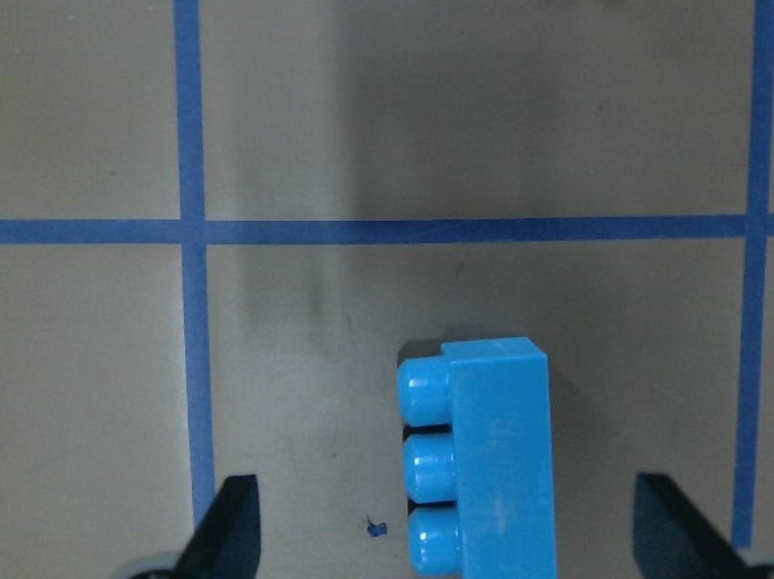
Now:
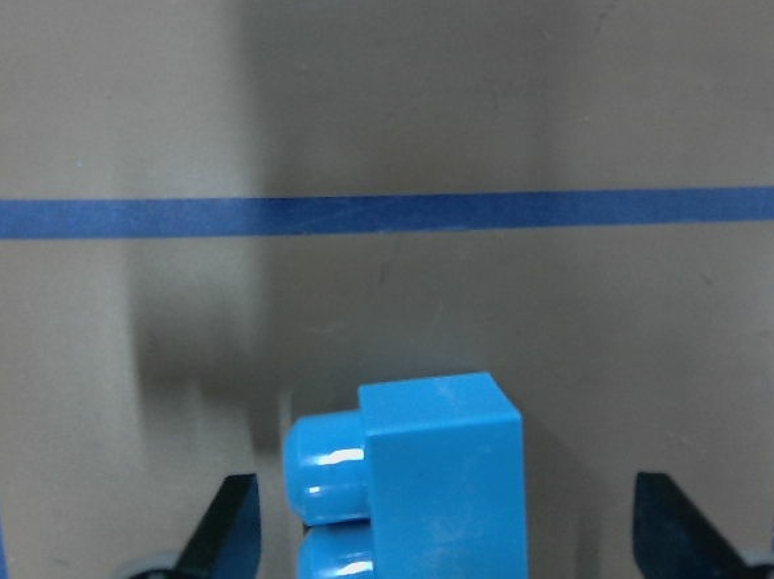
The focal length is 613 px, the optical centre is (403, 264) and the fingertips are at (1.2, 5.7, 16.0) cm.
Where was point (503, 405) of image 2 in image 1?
[536, 350]
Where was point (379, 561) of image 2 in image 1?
[457, 450]
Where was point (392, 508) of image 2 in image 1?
[465, 412]
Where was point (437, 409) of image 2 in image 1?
[494, 352]
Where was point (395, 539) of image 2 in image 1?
[467, 434]
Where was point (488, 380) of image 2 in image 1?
[527, 340]
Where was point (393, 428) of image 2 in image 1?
[466, 360]
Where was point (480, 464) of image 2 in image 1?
[521, 386]
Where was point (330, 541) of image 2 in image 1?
[425, 441]
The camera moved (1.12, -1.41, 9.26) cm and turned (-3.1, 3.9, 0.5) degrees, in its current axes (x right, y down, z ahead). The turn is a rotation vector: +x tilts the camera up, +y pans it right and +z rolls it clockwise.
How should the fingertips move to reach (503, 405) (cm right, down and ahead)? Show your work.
Same point in image 1: (536, 350)
Lens distortion: small
Corrected for the turn = (536, 350) rotated by (3.1, -3.9, -0.5) degrees = (493, 315)
Disparity in y = 315 − 405 = -90 px
Pixels from centre = 315 − 264 = 51 px
Depth = (focal length × move down − pixels from centre × move ahead) ÷ disparity = (613 × (-1.41) − 51 × 9.26) ÷ (-90) = (-864.33 − 472.26) ÷ (-90) = -1336.59 ÷ (-90) = 14.9 cm
Right of the camera = (x − centre x) × depth ÷ focal length = (503 − 403) × 14.9 ÷ 613 = 2.4 cm
Down from the camera = (y − centre y) × depth ÷ focal length = (405 − 264) × 14.9 ÷ 613 = 3.4 cm
From the fingertips = (right, down, depth) − fingertips = (2.4, 3.4, 14.9) − (1.2, 5.7, 16.0) = (1.2, -2.3, -1.1) cm
Between the fingers? no
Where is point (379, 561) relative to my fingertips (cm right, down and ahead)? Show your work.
Same point in image 1: (457, 450)
Lens distortion: small
Corrected for the turn = (457, 450) rotated by (3.1, -3.9, -0.5) degrees = (416, 413)
Disparity in y = 413 − 561 = -148 px
Pixels from centre = 413 − 264 = 149 px
Depth = (focal length × move down − pixels from centre × move ahead) ÷ disparity = (613 × (-1.41) − 149 × 9.26) ÷ (-148) = (-864.33 − 1379.74) ÷ (-148) = -2244.07 ÷ (-148) = 15.2 cm
Right of the camera = (x − centre x) × depth ÷ focal length = (379 − 403) × 15.2 ÷ 613 = -0.6 cm
Down from the camera = (y − centre y) × depth ÷ focal length = (561 − 264) × 15.2 ÷ 613 = 7.4 cm
From the fingertips = (right, down, depth) − fingertips = (-0.6, 7.4, 15.2) − (1.2, 5.7, 16.0) = (-1.8, 1.7, -0.8) cm
Between the fingers? maybe
